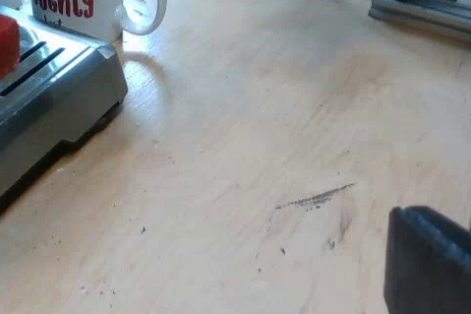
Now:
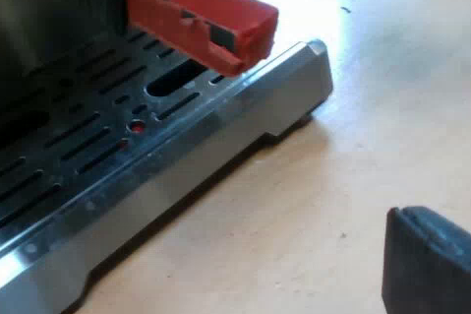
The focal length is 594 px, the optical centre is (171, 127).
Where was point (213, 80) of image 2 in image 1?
[2, 92]
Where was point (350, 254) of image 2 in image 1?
[151, 247]
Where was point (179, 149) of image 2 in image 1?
out of view
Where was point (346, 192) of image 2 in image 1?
[145, 188]
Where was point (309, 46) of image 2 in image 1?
[98, 51]
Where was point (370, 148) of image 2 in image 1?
[165, 143]
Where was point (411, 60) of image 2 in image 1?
[198, 57]
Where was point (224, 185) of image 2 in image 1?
[25, 198]
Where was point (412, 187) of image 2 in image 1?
[203, 175]
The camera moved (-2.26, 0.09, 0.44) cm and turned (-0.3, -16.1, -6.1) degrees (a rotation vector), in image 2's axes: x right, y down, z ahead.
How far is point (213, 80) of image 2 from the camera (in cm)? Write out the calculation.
In image 1: (2, 92)
Lens distortion: small
With the camera's turn undone = (2, 92) rotated by (0.3, 16.1, 6.1) degrees = (178, 82)
Parallax in x = 178 − 213 = -35 px
Pixels from centre = 178 − 171 = 7 px
Depth = (focal length × move right − pixels from centre × move ahead) / parallax = (594 × (-2.26) − 7 × 0.44) / (-35) = (-1342.44 − 3.08) / (-35) = -1345.52 / (-35) = 38.4 cm
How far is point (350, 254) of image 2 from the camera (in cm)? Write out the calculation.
In image 1: (151, 247)
Lens distortion: small
With the camera's turn undone = (151, 247) rotated by (0.3, 16.1, 6.1) degrees = (308, 253)
Parallax in x = 308 − 350 = -42 px
Pixels from centre = 308 − 171 = 137 px
Depth = (focal length × move right − pixels from centre × move ahead) / parallax = (594 × (-2.26) − 137 × 0.44) / (-42) = (-1342.44 − 60.28) / (-42) = -1402.72 / (-42) = 33.4 cm
